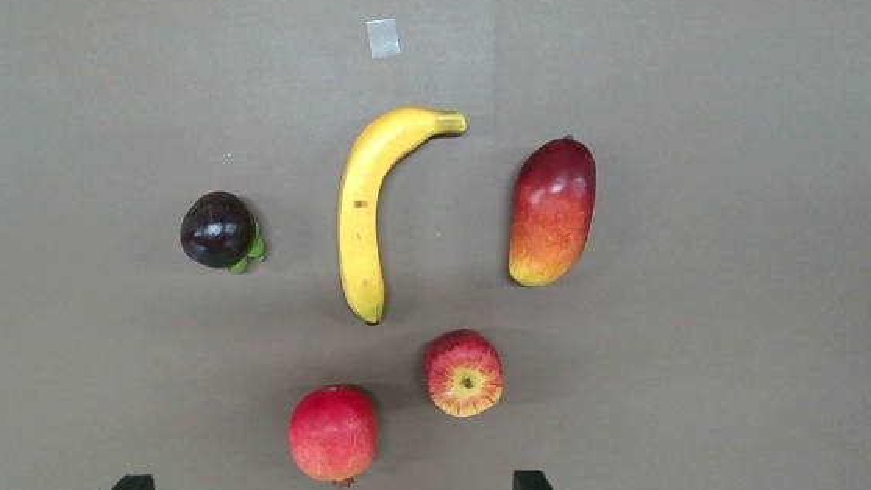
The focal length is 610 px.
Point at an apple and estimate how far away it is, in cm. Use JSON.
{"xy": [462, 369], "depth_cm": 48.3}
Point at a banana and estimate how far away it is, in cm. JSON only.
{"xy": [400, 130], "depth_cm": 47.9}
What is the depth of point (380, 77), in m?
0.503
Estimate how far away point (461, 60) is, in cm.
49.9
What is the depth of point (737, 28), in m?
0.489
